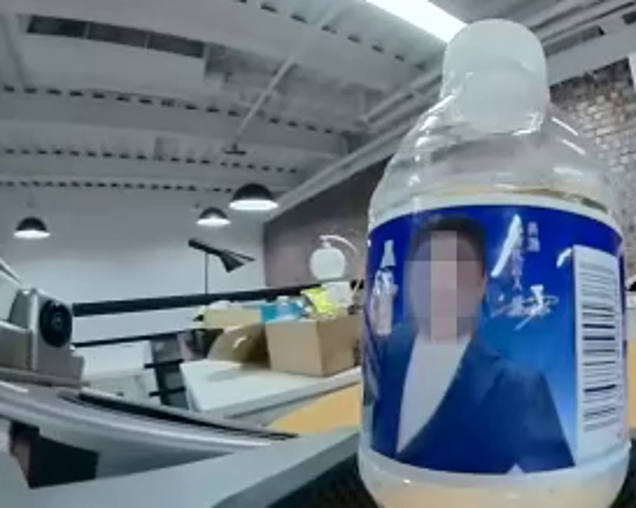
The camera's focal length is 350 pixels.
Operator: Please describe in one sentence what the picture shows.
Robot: A clear plastic bottle with a white cap and a blue label bearing a person with a pixelated face stands in the foreground of an indoor space with hanging lamps, a cardboard box and a white ceiling.
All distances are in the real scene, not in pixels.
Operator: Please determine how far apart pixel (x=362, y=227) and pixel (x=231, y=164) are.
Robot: 2.88 metres
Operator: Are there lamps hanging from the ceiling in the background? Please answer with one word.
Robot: Yes
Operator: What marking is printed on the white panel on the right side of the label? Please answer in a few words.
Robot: A barcode of black lines
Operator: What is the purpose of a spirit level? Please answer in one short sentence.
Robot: A spirit level shows whether a surface is perfectly horizontal or vertical.
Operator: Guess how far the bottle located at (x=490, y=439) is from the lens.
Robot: 0.05 metres
